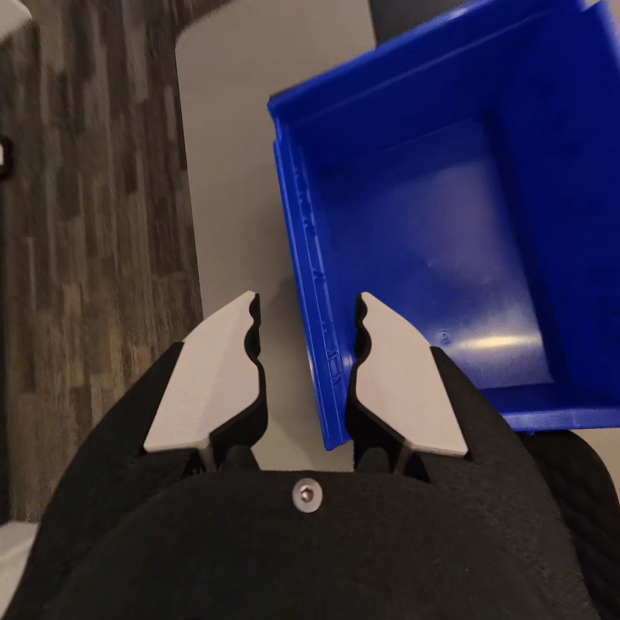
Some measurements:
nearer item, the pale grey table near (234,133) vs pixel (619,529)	pixel (619,529)
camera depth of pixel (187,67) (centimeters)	38
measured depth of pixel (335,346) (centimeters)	24
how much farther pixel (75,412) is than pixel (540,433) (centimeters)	126
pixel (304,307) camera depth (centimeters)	20
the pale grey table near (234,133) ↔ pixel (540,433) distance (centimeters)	46
